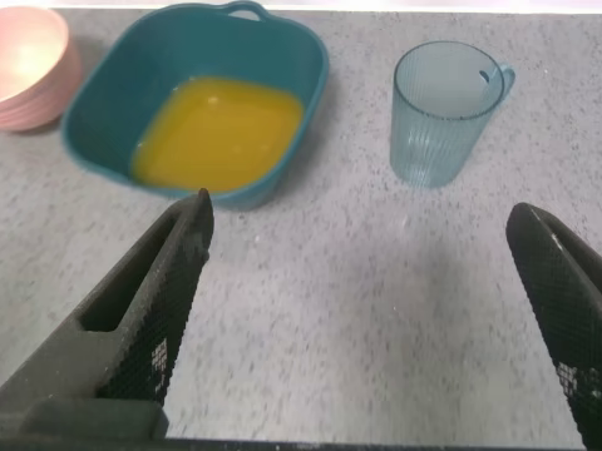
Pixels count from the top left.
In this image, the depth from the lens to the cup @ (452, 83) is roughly 35.9 cm.
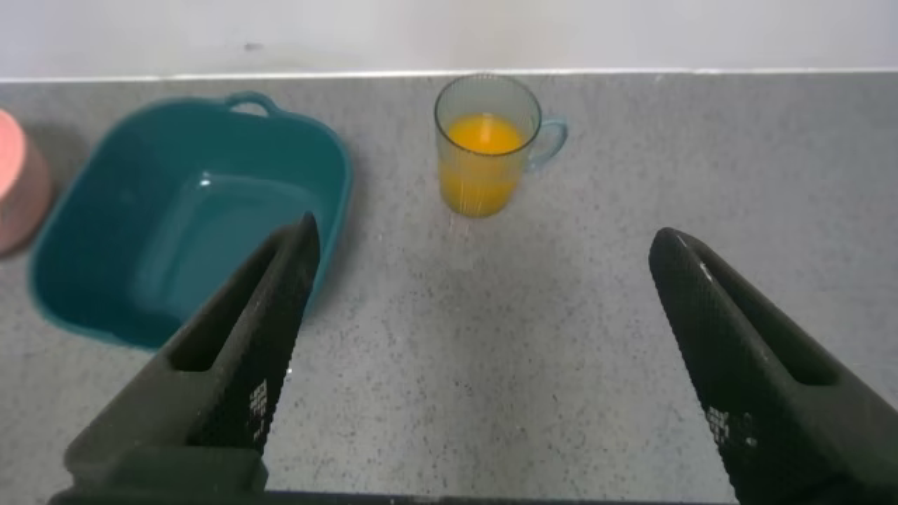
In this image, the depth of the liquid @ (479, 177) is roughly 37.3 cm.
